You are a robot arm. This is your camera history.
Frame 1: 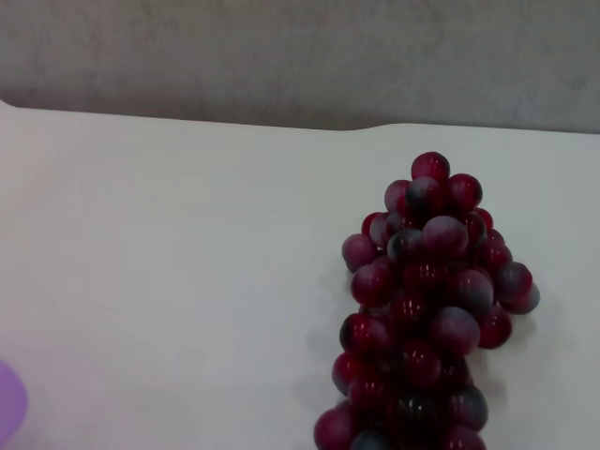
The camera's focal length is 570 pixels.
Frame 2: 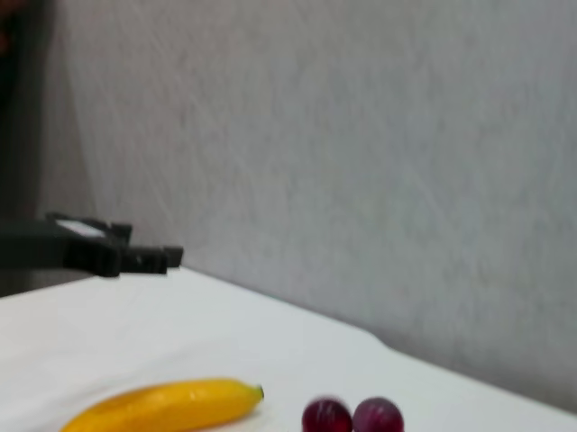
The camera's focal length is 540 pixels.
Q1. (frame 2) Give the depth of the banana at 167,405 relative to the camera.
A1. 44.0 centimeters from the camera.

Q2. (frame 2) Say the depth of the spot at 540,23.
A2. I'd estimate 51.2 centimeters.

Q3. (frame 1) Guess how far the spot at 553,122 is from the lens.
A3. The spot at 553,122 sits about 46.7 centimeters away.

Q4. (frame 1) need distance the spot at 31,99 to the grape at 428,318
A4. Looks like 51.0 centimeters.

